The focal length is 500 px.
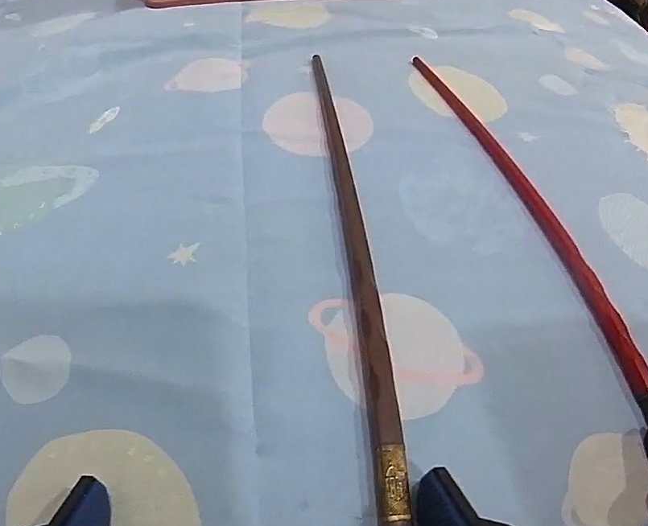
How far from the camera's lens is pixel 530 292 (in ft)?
0.53

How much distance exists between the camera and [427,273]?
0.16 metres

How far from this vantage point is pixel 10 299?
0.14m

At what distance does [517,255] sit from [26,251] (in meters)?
0.17

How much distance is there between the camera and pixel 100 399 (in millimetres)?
122

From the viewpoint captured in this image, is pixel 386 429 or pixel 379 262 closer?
pixel 386 429

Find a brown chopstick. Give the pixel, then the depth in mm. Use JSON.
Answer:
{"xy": [365, 321], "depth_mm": 144}

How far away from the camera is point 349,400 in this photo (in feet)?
0.42

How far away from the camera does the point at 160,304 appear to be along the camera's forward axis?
14.4 centimetres

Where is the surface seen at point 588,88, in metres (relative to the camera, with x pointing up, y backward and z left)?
(0.117, -0.273, -0.171)

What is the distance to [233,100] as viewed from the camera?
21.6 cm

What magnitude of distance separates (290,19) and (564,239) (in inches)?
7.96

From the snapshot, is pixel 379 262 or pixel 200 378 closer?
pixel 200 378

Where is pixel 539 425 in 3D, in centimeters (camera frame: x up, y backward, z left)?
(-4.5, -13.0, -6.5)

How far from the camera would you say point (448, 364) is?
140 millimetres

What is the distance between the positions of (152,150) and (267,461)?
0.13 m

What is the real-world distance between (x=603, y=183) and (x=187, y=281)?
0.631 feet

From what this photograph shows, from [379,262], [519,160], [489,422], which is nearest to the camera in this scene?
[489,422]
